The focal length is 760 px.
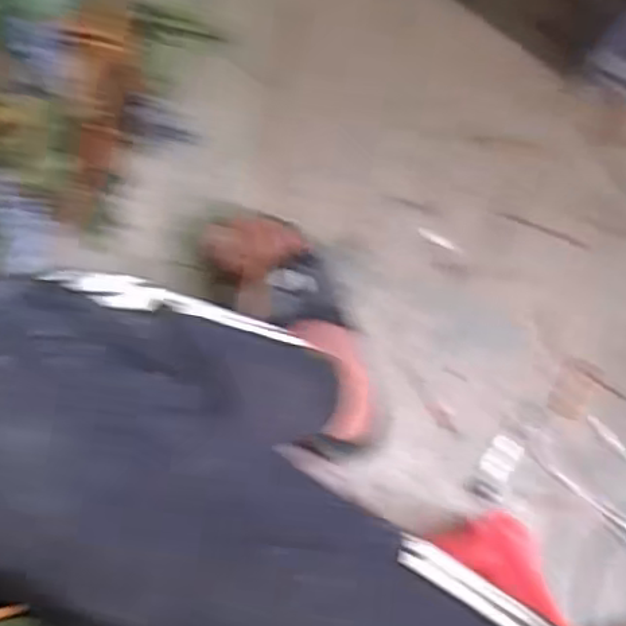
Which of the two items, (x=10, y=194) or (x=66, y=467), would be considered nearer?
(x=66, y=467)

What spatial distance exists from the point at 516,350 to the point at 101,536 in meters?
0.603

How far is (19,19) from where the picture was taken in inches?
23.80

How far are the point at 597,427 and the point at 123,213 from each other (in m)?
0.547

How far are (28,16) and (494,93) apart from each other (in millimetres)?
506

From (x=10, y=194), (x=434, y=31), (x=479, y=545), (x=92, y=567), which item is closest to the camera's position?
(x=92, y=567)

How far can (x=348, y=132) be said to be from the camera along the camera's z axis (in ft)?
3.028

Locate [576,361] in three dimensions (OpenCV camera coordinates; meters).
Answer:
(0.280, 0.057, 0.829)

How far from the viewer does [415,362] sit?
81.9 cm

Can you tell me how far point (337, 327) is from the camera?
2.521ft

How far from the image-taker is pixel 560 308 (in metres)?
0.828

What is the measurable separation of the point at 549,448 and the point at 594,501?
0.228 feet

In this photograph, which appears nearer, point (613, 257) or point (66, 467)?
point (66, 467)

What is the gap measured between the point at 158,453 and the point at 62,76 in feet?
1.339

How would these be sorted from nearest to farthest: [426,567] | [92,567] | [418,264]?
[92,567], [426,567], [418,264]

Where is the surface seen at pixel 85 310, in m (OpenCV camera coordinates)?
(-0.112, 0.000, 0.369)

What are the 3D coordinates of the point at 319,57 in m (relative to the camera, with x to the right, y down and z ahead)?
(0.004, -0.287, 0.913)

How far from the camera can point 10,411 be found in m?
0.311

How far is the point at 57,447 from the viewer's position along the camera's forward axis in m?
0.313

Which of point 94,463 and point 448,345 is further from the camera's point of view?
point 448,345

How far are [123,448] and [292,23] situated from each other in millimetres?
696

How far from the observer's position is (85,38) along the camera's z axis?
62.8cm

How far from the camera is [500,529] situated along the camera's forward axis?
76.7 centimetres
